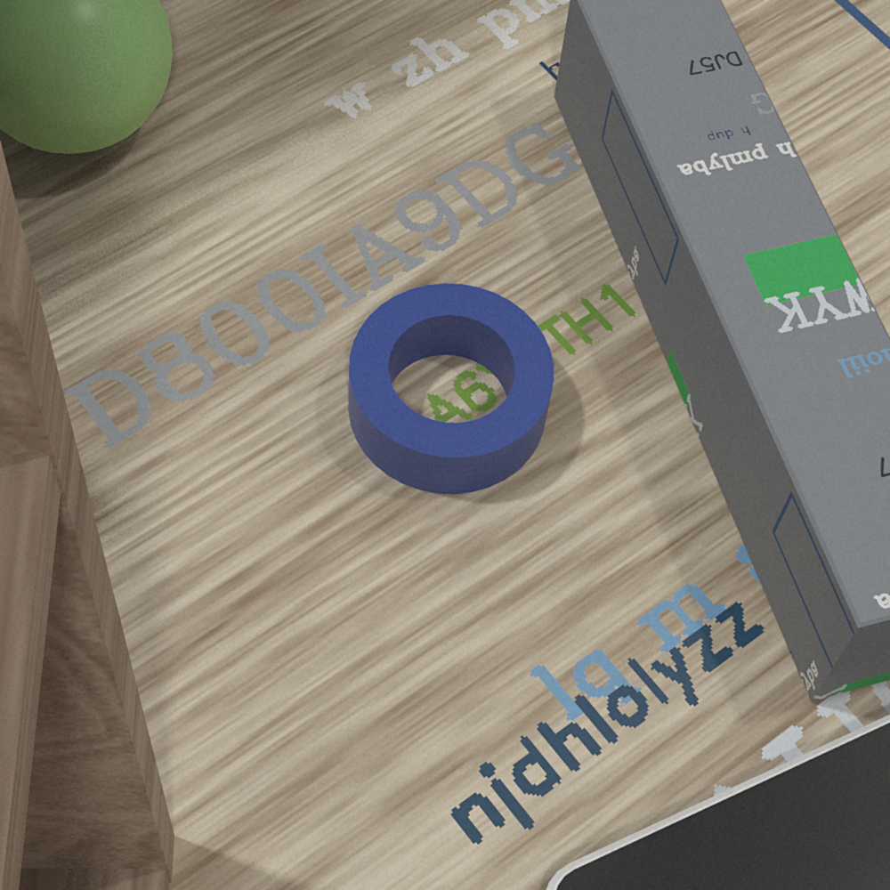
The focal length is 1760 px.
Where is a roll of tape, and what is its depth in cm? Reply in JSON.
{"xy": [465, 335], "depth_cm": 45.9}
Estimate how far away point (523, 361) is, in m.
0.446
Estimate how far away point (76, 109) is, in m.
0.458
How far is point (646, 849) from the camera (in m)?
0.396
